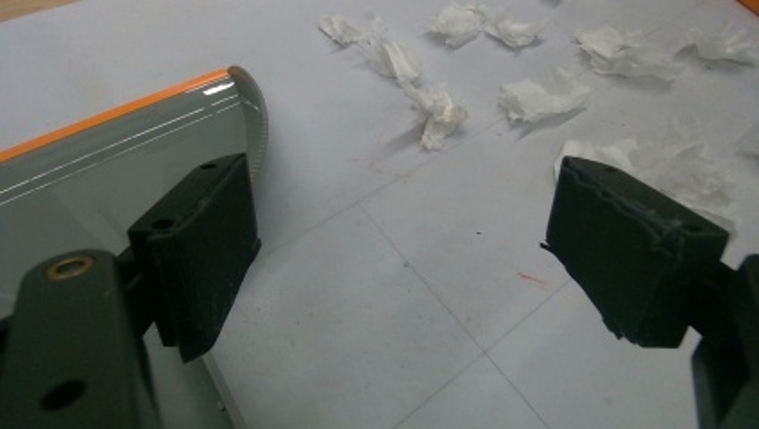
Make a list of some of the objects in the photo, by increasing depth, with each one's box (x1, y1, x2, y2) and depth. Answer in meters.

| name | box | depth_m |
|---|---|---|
| crumpled white tissue | [553, 132, 738, 234] | 0.193 |
| crumpled white tissue | [401, 84, 469, 150] | 0.223 |
| crumpled white tissue | [499, 68, 591, 123] | 0.237 |
| crumpled white tissue | [365, 36, 422, 82] | 0.252 |
| crumpled white tissue | [687, 25, 759, 66] | 0.259 |
| crumpled white tissue | [575, 27, 682, 80] | 0.262 |
| crumpled white tissue | [485, 13, 550, 48] | 0.277 |
| crumpled white tissue | [319, 14, 372, 45] | 0.283 |

